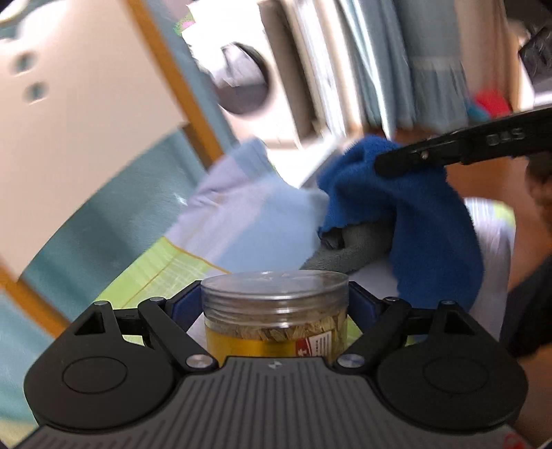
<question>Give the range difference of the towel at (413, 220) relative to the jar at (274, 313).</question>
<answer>Along the depth axis, the towel at (413, 220) lies beyond the jar at (274, 313) by 2.6 inches.</answer>
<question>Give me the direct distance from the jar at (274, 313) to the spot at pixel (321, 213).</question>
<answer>Straight-line distance, the jar at (274, 313) to the spot at pixel (321, 213): 8.6 inches.</answer>
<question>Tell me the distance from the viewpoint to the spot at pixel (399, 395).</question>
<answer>The scene depth at the spot at pixel (399, 395) is 1.8 inches.</answer>
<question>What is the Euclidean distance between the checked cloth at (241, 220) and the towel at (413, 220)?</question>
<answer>The real-world distance between the checked cloth at (241, 220) and the towel at (413, 220) is approximately 9.2 inches.</answer>
